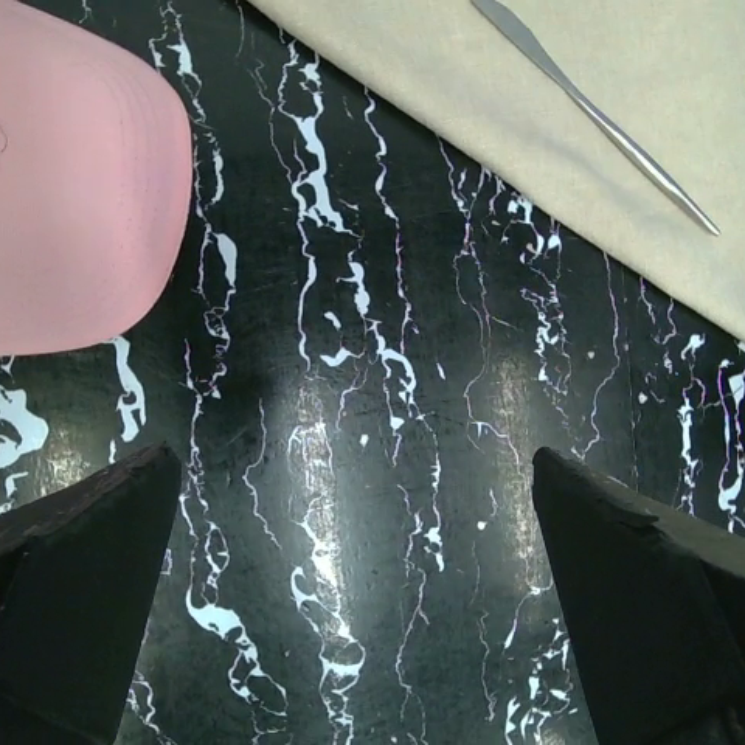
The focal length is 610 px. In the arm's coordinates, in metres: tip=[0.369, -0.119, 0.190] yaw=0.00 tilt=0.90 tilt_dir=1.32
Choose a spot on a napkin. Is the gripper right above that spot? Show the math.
Napkin: at (722, 86)
Spot straight below the gripper: (261, 413)
Error right in the image ≈ 0.301 m
Error up in the image ≈ 0.216 m
Image right, in the arm's axes = (cos(yaw), sin(yaw)) = (cos(0.00), sin(0.00)) = (1.000, 0.000)
Image up, in the arm's axes = (-sin(yaw), cos(yaw)) = (0.000, 1.000)
Move = error right × image right + error up × image up = 0.301 × (1.000, 0.000) + 0.216 × (0.000, 1.000) = (0.301, 0.216) m
Target = tip + move = (0.369, -0.119) + (0.301, 0.216) = (0.670, 0.097) m
Distance to move = √(0.301² + 0.216²) = 0.370 m
Lined up (within 0.02 m)? 0.370 ≥ 0.02, so no
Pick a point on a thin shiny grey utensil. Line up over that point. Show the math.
Thin shiny grey utensil: at (525, 38)
Spot straight below the gripper: (261, 413)
Error right in the image ≈ 0.152 m
Error up in the image ≈ 0.221 m
Image right, in the arm's axes = (cos(yaw), sin(yaw)) = (cos(0.00), sin(0.00)) = (1.000, 0.000)
Image up, in the arm's axes = (-sin(yaw), cos(yaw)) = (0.000, 1.000)
Move = error right × image right + error up × image up = 0.152 × (1.000, 0.000) + 0.221 × (0.000, 1.000) = (0.152, 0.221) m
Target = tip + move = (0.369, -0.119) + (0.152, 0.221) = (0.521, 0.102) m
Distance to move = √(0.152² + 0.221²) = 0.268 m
Lined up before moving (within 0.02 m)? 0.268 ≥ 0.02, so no
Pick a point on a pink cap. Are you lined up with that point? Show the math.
Pink cap: at (31, 148)
Spot straight below the gripper: (261, 413)
Error right in the image ≈ -0.099 m
Error up in the image ≈ 0.108 m
Image right, in the arm's axes = (cos(yaw), sin(yaw)) = (cos(0.00), sin(0.00)) = (1.000, 0.000)
Image up, in the arm's axes = (-sin(yaw), cos(yaw)) = (0.000, 1.000)
Move = error right × image right + error up × image up = -0.099 × (1.000, 0.000) + 0.108 × (0.000, 1.000) = (-0.099, 0.108) m
Target = tip + move = (0.369, -0.119) + (-0.099, 0.108) = (0.270, -0.011) m
Distance to move = √((-0.099)² + 0.108²) = 0.147 m
Lined up (within 0.02 m)? 0.147 ≥ 0.02, so no
